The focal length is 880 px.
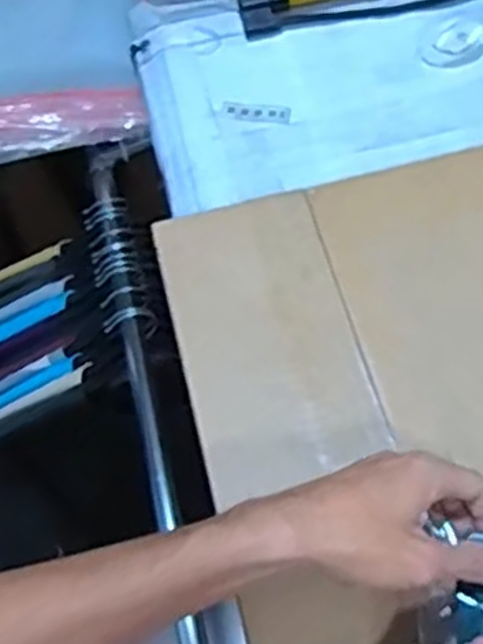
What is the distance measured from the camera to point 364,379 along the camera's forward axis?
62.4 cm

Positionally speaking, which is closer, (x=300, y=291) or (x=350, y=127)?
(x=300, y=291)

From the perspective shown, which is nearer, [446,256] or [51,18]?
[446,256]

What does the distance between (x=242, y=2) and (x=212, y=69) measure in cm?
7.1

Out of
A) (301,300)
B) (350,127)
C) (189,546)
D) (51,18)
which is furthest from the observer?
(51,18)

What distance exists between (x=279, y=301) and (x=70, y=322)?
0.362 meters

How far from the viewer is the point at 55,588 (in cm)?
46.4

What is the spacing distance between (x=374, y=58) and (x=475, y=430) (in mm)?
350

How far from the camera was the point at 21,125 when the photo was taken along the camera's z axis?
0.835 metres

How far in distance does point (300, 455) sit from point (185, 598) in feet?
0.511

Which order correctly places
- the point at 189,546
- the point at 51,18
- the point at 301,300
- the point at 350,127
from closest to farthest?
the point at 189,546
the point at 301,300
the point at 350,127
the point at 51,18

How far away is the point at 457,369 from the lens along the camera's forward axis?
0.649 meters

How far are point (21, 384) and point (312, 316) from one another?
420mm

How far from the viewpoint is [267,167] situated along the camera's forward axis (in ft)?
2.417

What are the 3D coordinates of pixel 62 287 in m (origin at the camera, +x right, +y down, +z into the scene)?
(-0.199, -0.040, 0.968)

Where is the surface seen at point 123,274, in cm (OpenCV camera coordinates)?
(-11.3, -4.7, 83.7)

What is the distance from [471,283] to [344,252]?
105mm

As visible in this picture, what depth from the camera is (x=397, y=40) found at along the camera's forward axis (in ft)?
2.543

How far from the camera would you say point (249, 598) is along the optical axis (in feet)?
1.823

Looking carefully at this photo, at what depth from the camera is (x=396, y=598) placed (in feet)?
1.843

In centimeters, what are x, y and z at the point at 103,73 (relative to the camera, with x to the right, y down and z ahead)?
(-14.7, -26.6, 91.0)

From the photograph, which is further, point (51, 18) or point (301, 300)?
point (51, 18)

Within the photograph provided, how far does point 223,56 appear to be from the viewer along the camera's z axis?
2.567 ft
